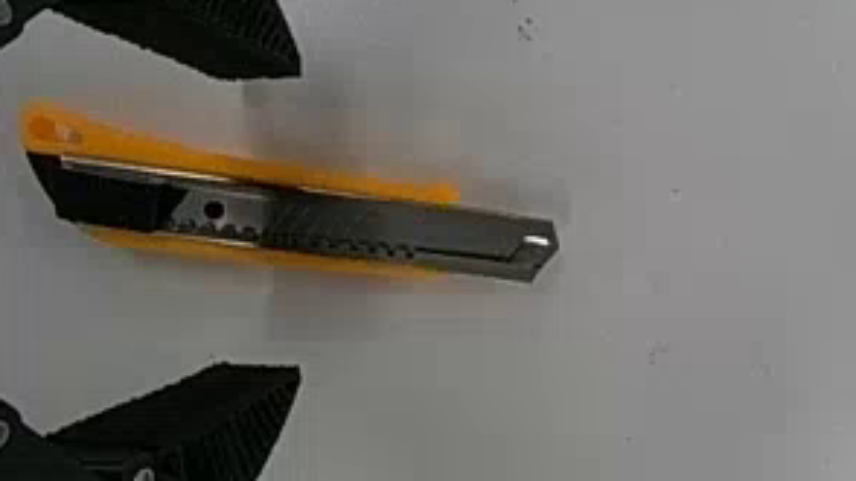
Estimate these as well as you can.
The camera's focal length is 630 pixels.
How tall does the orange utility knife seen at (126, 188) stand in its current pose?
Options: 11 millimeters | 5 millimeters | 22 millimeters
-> 22 millimeters
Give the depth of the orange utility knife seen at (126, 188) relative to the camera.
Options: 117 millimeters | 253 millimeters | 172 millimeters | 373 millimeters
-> 172 millimeters
